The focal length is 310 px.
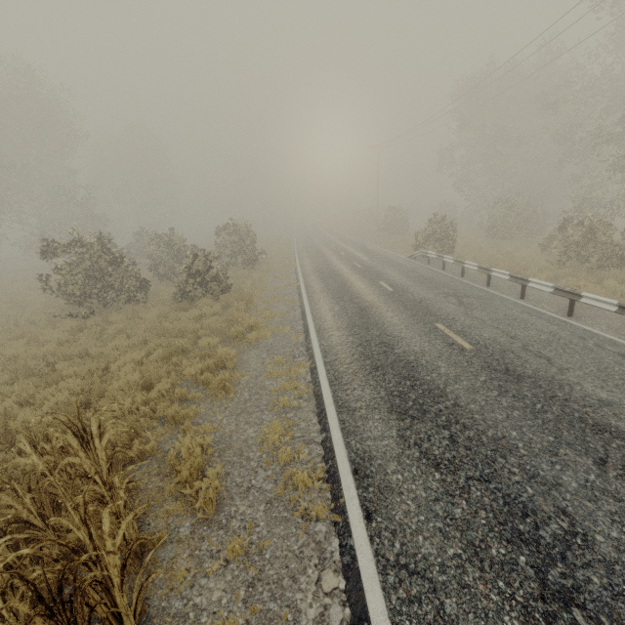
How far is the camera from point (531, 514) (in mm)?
3576

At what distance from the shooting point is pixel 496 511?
366cm

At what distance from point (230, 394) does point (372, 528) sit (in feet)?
13.9

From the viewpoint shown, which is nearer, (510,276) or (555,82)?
(510,276)

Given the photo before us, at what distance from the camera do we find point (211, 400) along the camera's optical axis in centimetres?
683

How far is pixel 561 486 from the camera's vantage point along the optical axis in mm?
3855

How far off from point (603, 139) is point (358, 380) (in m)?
22.4

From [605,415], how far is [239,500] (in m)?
5.80

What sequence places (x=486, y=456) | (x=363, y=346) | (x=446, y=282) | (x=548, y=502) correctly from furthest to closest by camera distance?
1. (x=446, y=282)
2. (x=363, y=346)
3. (x=486, y=456)
4. (x=548, y=502)

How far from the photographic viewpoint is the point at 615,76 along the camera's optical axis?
2178 cm

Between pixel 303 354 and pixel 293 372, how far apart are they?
3.65ft

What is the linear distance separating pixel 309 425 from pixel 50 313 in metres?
12.7

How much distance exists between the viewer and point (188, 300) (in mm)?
14328

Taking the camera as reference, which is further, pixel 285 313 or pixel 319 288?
pixel 319 288

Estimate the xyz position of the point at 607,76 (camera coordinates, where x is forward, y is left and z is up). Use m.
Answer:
(21.58, -20.40, 16.28)

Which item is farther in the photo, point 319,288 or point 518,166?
point 518,166

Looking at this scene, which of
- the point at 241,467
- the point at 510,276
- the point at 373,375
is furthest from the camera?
the point at 510,276

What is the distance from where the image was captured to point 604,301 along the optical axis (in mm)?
8133

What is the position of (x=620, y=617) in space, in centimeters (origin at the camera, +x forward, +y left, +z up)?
(266, -262, -260)

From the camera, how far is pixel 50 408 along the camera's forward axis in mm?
6609

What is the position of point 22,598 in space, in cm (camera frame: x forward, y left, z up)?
(313, 290, -286)

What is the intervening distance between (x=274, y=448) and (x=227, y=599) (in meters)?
2.15

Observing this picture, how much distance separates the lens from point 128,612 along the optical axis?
288 centimetres
